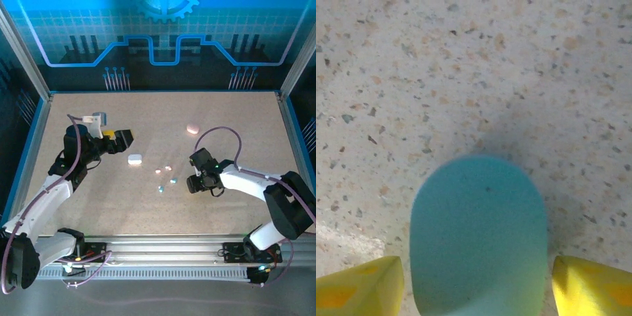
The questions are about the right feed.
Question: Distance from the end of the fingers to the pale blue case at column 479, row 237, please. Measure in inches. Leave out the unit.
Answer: 0.9

